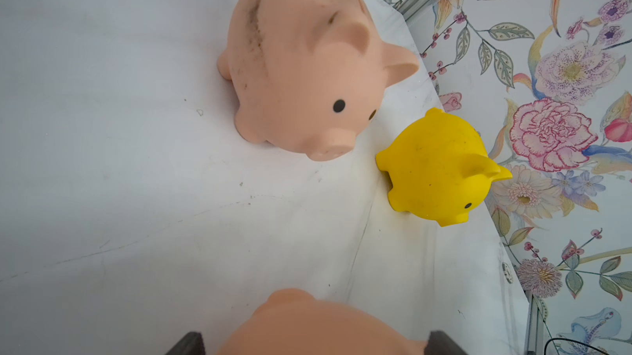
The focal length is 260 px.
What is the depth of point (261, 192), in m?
0.188
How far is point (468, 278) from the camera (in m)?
0.403
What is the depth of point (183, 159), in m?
0.157
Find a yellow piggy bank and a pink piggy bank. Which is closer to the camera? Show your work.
Yellow piggy bank: at (443, 171), depth ~ 25.8 cm
Pink piggy bank: at (307, 60), depth ~ 13.7 cm
Comparison: 13.7 < 25.8
Answer: pink piggy bank
